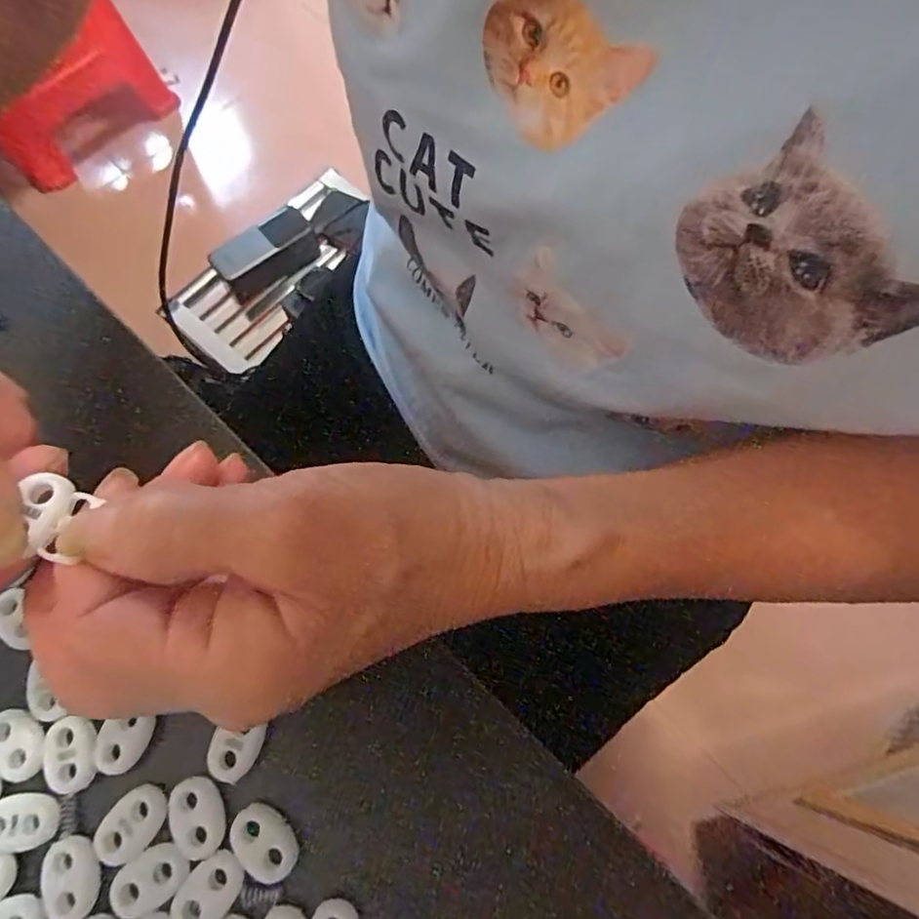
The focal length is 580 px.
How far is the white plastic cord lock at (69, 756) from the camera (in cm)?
18.3
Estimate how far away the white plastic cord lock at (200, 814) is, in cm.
17.7
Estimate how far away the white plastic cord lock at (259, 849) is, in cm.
17.5
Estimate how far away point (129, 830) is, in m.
0.17
